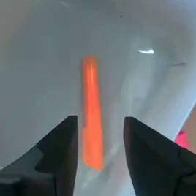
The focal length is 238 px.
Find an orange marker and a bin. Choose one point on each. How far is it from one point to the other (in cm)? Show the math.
Orange marker: pixel (91, 118), depth: about 17.6 cm
Bin: pixel (9, 64), depth: about 17.8 cm
Offset in the image plane: about 7.4 cm
Depth offset = 17.8 - 17.6 = 0.2 cm
Total distance = sqrt(offset in the image plane^2 + depth offset^2) = sqrt(7.4^2 + 0.2^2) = 7.4 cm
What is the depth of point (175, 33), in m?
0.170
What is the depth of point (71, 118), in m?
0.102
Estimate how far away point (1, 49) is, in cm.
17.5
